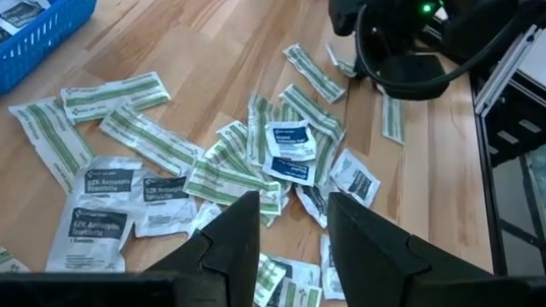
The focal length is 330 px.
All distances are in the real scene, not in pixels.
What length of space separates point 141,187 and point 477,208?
403 millimetres

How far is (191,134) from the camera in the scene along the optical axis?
0.306 metres

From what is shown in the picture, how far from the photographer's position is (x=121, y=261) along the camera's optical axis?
0.757 feet

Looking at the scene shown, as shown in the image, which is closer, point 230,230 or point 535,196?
point 230,230

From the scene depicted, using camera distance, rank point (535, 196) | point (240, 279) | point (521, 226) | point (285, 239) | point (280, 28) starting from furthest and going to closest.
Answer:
point (535, 196)
point (521, 226)
point (280, 28)
point (285, 239)
point (240, 279)

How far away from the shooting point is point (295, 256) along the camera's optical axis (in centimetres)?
29.0

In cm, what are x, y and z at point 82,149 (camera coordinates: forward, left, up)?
(25.6, 15.1, 0.3)

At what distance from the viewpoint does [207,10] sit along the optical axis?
394 millimetres

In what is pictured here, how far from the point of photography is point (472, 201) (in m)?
0.427

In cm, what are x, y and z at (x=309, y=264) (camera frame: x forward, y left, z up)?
(29.0, -3.2, -9.8)

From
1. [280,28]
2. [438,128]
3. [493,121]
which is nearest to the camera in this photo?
[280,28]

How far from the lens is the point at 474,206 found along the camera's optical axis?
0.424 metres

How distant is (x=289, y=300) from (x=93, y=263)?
0.494ft

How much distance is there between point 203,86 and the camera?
0.338 meters

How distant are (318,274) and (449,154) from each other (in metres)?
0.282

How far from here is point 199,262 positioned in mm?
61

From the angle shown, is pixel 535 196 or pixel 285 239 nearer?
pixel 285 239

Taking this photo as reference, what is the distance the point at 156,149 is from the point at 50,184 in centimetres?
8.2

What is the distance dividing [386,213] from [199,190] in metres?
0.203

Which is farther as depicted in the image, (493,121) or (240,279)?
(493,121)

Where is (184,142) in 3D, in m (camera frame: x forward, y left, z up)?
(0.297, 0.081, 0.010)

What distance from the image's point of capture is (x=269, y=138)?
0.334 metres

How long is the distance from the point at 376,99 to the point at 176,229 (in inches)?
12.40
